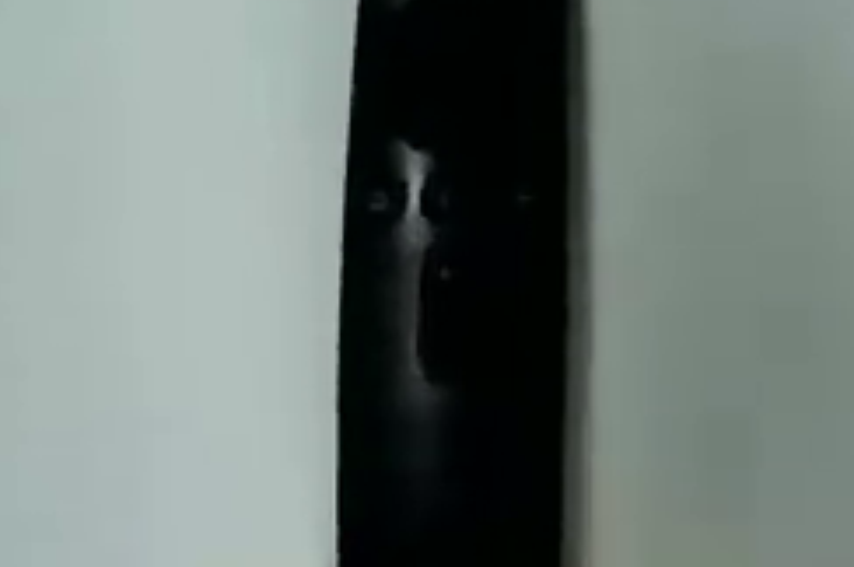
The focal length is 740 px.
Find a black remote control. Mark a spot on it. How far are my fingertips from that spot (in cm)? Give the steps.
Where the fingertips would meet: at (447, 540), depth ~ 12.4 cm
Black remote control: at (456, 190), depth ~ 11.2 cm
Ahead = object depth - fingertip depth = 11.2 - 12.4 = -1.2 cm
Right of the fingertips ~ 0.2 cm
Down from the fingertips ~ -6.0 cm
Total distance = sqrt(ahead**2 + right**2 + down**2) = sqrt((-1.2)**2 + 0.2**2 + (-6.0)**2) = 6.1 cm
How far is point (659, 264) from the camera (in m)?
0.129
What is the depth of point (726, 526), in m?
0.123
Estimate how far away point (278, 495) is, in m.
0.131
